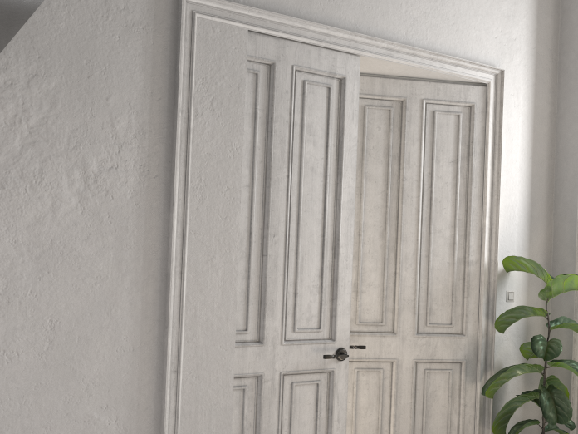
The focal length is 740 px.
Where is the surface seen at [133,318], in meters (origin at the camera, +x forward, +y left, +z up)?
(3.78, 0.79, -0.51)

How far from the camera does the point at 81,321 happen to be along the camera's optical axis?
3650 millimetres

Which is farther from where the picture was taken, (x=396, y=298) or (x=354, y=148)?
(x=396, y=298)

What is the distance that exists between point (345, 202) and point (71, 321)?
68.7 inches

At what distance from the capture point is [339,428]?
442cm

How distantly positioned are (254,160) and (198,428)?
1498 millimetres

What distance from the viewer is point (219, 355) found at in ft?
13.2

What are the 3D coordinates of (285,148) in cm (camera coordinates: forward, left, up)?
(427, 2, 39)

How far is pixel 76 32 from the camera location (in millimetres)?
3683

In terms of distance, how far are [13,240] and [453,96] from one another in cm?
302

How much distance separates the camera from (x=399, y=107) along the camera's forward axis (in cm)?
503

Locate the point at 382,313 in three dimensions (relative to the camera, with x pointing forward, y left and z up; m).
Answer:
(4.95, -0.63, -0.65)

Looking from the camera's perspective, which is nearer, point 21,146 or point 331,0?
point 21,146

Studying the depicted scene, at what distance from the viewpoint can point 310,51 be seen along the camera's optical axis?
4376 millimetres

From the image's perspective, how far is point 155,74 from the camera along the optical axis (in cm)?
388

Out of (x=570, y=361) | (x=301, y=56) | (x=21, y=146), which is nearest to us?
(x=21, y=146)

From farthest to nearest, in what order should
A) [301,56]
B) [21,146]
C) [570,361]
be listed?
[570,361] → [301,56] → [21,146]

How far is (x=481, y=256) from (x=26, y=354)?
300cm

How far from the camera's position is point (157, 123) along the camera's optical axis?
3.87 metres

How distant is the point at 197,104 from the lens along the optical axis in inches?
157

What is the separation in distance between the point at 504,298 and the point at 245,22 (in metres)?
2.61

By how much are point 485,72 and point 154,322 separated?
2840 mm
